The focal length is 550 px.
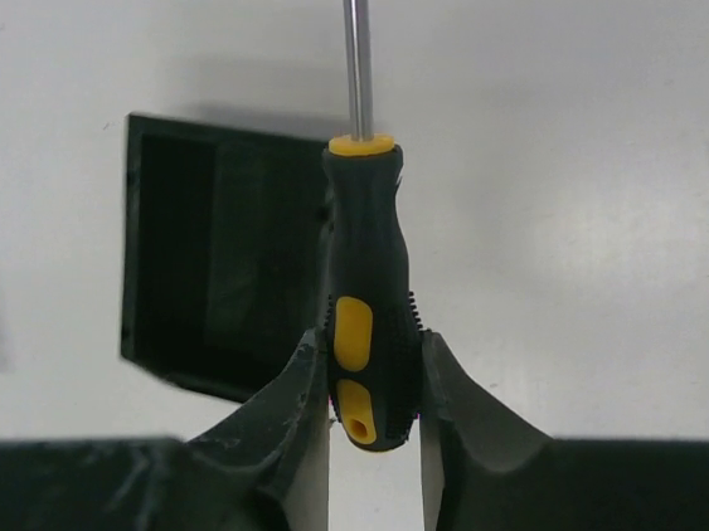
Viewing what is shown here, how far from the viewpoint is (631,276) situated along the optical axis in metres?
0.304

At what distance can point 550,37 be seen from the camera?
0.959ft

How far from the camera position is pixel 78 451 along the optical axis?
3.5 cm

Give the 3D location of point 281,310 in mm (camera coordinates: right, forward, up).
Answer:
(-48, 369, -30)

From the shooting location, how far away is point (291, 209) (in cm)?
35.5

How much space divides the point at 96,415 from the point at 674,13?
0.484m

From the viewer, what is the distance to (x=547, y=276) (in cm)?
31.7

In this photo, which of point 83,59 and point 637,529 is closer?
point 637,529

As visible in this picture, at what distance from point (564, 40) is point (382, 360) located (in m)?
0.252

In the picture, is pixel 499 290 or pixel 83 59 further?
pixel 83 59

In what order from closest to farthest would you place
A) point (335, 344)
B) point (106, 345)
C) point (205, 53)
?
point (335, 344) < point (205, 53) < point (106, 345)

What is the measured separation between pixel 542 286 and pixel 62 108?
35.7 centimetres

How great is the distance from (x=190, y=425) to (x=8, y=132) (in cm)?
26.1

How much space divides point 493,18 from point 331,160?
22.8cm

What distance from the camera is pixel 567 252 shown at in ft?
1.022

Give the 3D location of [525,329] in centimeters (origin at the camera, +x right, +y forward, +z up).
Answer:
(10.5, 32.7, -3.9)

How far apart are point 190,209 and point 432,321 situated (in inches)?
6.56

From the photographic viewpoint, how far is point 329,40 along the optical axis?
13.04 inches

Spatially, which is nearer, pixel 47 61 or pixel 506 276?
pixel 506 276

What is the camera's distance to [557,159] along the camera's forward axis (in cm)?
30.3

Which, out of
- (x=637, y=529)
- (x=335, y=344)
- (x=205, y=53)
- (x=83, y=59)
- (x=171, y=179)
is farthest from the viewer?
(x=83, y=59)

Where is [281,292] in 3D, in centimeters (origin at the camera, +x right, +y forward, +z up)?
(-4.8, 36.7, -1.8)

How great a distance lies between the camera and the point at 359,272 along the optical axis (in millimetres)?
124
